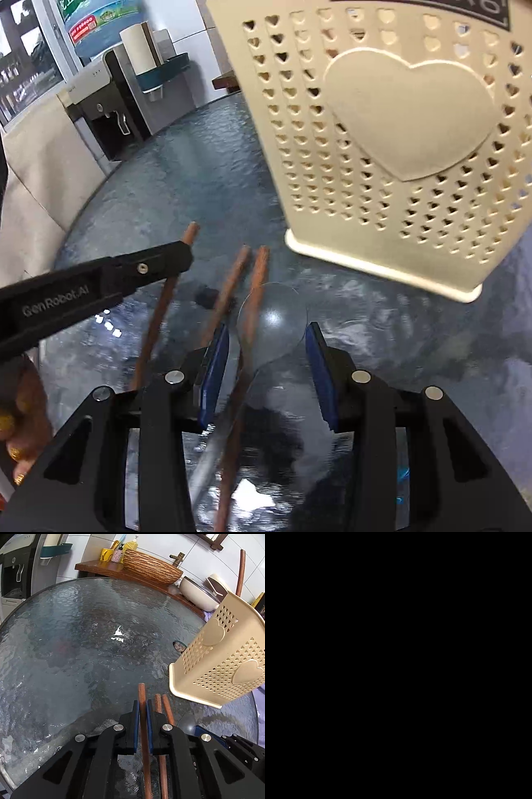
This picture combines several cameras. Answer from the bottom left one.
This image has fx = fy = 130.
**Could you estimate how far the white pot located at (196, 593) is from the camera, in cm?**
It's roughly 53.3 cm from the lens.

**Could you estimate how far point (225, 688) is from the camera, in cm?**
It's roughly 14.2 cm from the lens.

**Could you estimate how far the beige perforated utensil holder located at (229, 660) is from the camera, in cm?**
It's roughly 10.3 cm from the lens.

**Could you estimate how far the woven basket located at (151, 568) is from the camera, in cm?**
It's roughly 49.1 cm from the lens.

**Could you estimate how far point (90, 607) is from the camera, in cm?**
It's roughly 23.4 cm from the lens.

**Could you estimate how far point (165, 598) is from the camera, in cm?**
It's roughly 45.4 cm from the lens.

